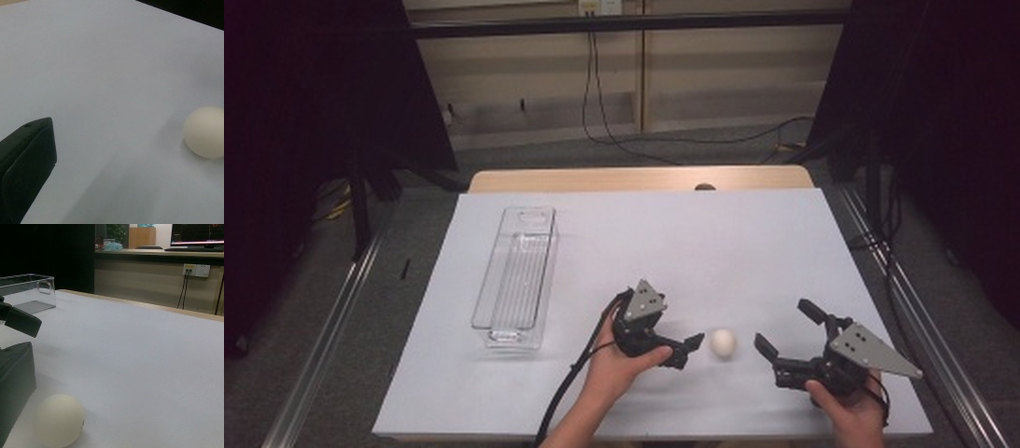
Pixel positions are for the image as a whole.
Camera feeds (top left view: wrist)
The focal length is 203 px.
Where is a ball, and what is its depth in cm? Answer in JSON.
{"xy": [211, 131], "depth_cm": 14.4}
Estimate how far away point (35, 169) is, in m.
0.07
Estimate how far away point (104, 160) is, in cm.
15.4
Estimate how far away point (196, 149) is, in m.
0.15
